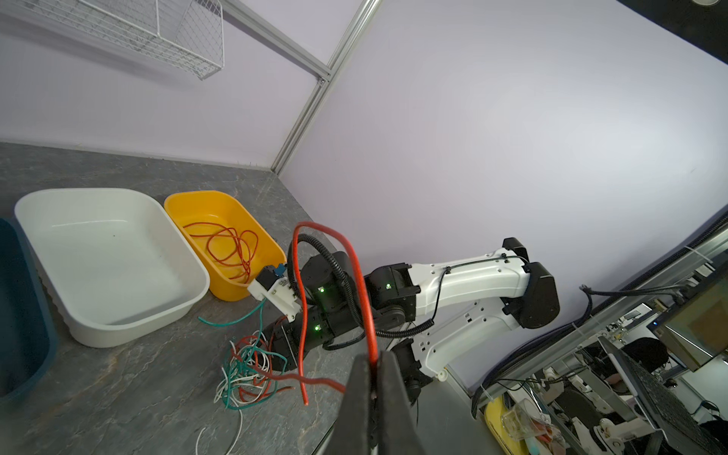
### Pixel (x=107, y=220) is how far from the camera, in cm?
44.7 centimeters

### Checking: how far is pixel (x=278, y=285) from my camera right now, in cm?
40.6 centimeters

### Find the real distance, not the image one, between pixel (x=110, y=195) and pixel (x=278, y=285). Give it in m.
0.326 meters

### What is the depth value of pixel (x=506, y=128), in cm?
69.9 centimeters

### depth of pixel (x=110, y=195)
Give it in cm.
43.3 centimeters

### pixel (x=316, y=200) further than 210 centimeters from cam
no

